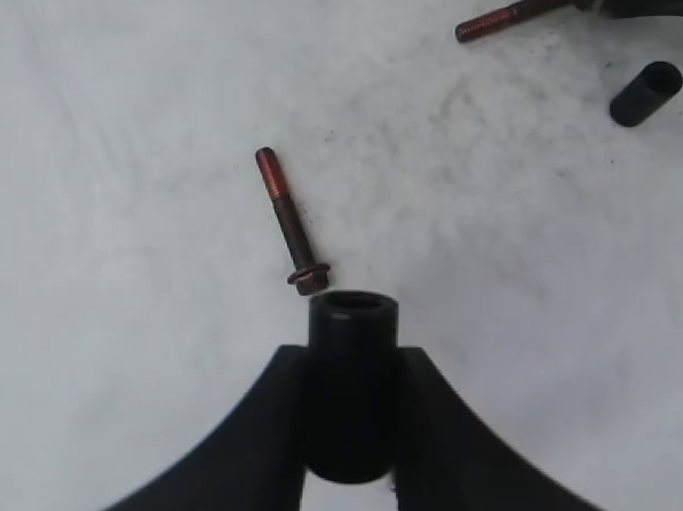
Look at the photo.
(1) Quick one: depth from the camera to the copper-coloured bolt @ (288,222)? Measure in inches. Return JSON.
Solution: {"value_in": 10}
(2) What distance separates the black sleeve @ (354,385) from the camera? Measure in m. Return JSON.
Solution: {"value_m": 0.10}
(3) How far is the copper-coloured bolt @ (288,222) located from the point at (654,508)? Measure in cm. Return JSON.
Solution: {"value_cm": 20}
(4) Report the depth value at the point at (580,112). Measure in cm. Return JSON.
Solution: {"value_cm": 28}
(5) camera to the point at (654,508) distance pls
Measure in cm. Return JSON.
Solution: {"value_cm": 25}
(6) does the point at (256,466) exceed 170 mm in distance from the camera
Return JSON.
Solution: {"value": false}
